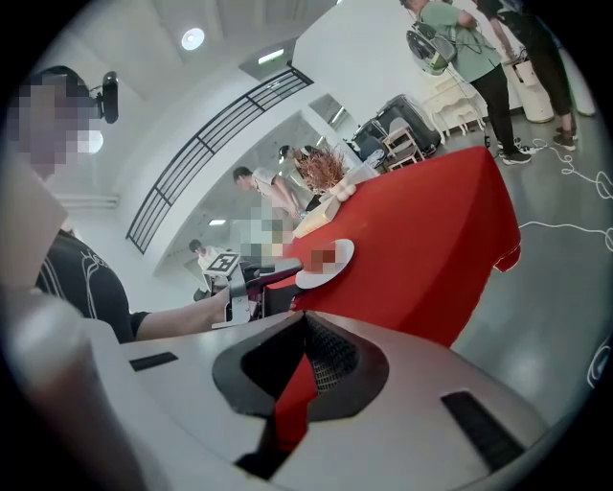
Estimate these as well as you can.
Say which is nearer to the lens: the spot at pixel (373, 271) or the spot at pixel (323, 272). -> The spot at pixel (373, 271)
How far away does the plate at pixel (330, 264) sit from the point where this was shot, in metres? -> 0.298 meters
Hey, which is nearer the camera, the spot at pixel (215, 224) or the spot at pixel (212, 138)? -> The spot at pixel (212, 138)
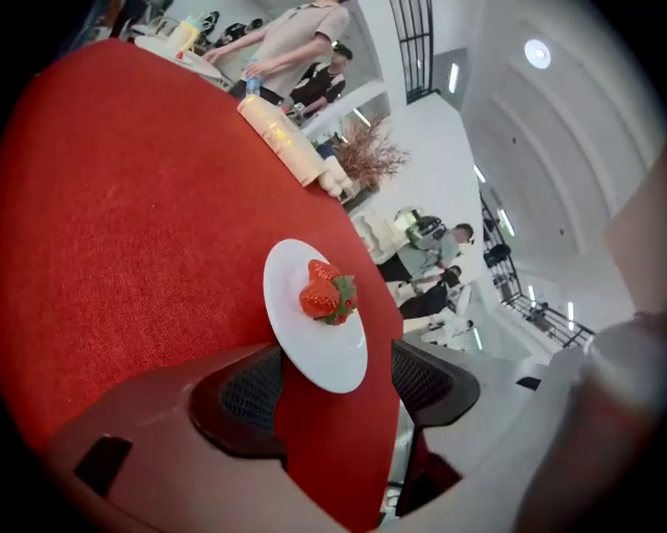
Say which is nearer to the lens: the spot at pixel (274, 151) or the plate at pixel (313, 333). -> The plate at pixel (313, 333)
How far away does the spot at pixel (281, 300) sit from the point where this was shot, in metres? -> 0.115 meters
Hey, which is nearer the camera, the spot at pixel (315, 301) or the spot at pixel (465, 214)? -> The spot at pixel (315, 301)
